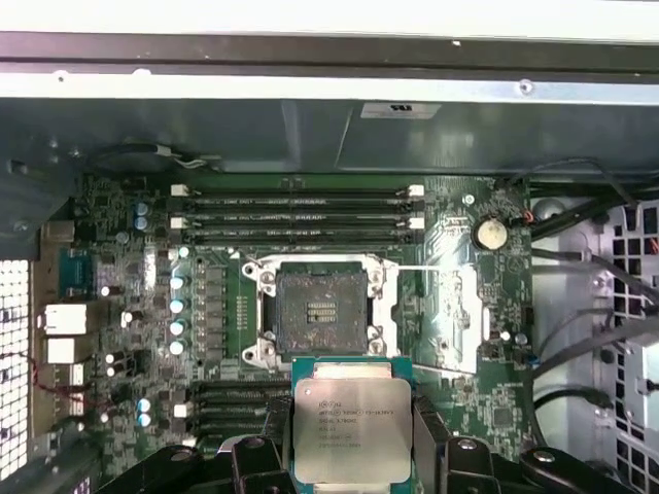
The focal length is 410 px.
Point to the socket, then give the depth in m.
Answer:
[320,314], 0.266 m

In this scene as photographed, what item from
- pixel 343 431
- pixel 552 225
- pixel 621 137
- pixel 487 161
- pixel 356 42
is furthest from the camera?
pixel 552 225

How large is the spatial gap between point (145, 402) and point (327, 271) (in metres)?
0.141

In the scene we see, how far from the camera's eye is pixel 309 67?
4.74 inches

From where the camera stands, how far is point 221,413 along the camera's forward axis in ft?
0.854

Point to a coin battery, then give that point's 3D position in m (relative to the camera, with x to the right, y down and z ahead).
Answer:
(491, 233), at (0.109, -0.012, 0.270)

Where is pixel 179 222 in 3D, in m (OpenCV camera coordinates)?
(-0.089, -0.017, 0.246)

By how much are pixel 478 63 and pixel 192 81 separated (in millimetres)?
85

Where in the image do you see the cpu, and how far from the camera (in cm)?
(352,430), 14.7 cm

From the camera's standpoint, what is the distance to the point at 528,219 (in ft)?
0.849

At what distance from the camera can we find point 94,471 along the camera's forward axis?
251mm

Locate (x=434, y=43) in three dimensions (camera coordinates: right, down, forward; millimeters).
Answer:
(32, -62, 121)

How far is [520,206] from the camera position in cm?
27.7

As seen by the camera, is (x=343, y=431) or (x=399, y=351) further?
(x=399, y=351)

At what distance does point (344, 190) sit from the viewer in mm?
267

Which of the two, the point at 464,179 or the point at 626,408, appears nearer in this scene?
the point at 626,408

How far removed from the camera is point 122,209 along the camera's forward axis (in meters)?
0.264

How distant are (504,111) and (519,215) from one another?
0.136 metres

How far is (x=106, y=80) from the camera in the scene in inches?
4.63

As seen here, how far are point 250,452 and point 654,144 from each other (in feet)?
0.780
